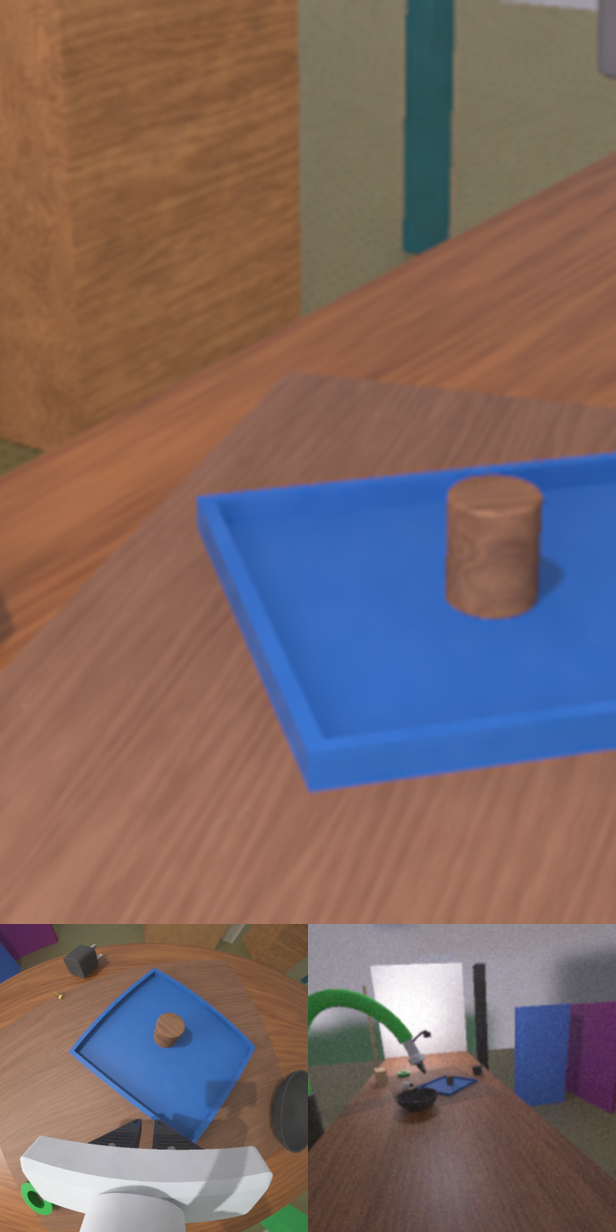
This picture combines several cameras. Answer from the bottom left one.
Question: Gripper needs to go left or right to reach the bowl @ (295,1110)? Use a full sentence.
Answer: With the gripper as reference, the bowl @ (295,1110) sits to the right.

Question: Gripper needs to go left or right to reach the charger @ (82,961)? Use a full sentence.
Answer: With the gripper as reference, the charger @ (82,961) sits to the left.

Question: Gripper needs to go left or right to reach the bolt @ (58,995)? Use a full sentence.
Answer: With the gripper as reference, the bolt @ (58,995) sits to the left.

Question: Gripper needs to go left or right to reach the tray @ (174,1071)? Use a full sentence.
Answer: With the gripper as reference, the tray @ (174,1071) sits to the right.

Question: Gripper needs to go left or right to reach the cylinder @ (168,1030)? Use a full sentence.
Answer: With the gripper as reference, the cylinder @ (168,1030) sits to the right.

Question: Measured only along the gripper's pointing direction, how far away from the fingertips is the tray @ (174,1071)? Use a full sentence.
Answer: The forward offset of the tray @ (174,1071) from the gripper's fingertips along the approach axis is 7 cm.

